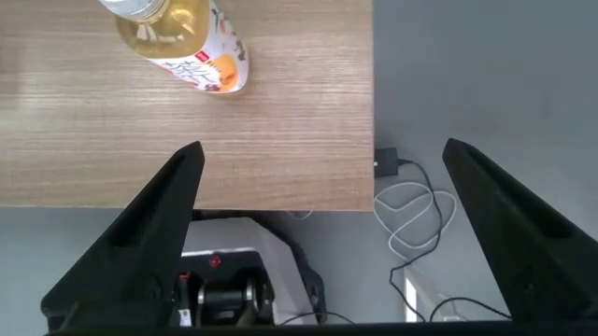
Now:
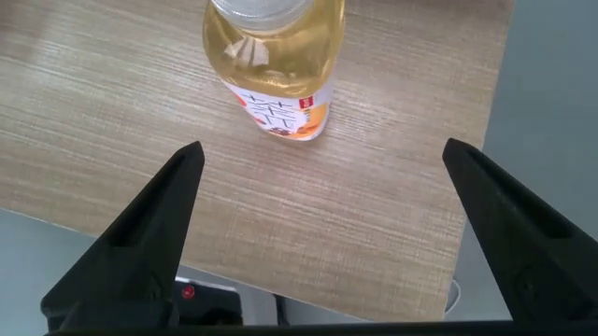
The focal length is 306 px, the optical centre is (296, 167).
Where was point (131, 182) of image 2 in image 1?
[122, 160]
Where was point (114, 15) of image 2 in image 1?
[68, 38]
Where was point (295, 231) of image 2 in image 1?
[250, 160]
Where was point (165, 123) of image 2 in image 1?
[134, 109]
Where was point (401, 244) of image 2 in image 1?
[330, 147]
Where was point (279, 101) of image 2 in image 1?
[184, 60]
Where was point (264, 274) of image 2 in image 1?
[237, 197]
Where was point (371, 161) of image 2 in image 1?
[292, 92]
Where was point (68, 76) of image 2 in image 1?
[51, 95]
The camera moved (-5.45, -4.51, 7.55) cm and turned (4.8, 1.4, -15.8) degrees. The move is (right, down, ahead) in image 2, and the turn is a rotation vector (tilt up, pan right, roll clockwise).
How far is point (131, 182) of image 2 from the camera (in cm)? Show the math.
Same point in image 1: (122, 160)
Lens distortion: small
With the camera's turn undone = (122, 160) rotated by (-4.8, -1.4, 15.8) degrees = (118, 137)
Parallax in y = 137 - 182 = -45 px
Pixels from centre = 137 - 167 = -30 px
Depth = (focal length * move down - pixels from centre * move ahead) / parallax = (306 * (-4.51) - (-30) * 7.55) / (-45) = (-1380.06 - (-226.5)) / (-45) = -1153.56 / (-45) = 25.6 cm
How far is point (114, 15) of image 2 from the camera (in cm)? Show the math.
Same point in image 1: (68, 38)
Lens distortion: small
With the camera's turn undone = (68, 38) rotated by (-4.8, -1.4, 15.8) degrees = (105, 9)
Parallax in x = 105 - 114 = -9 px, too small to triangulate
Depth by eye: about 27.6 cm
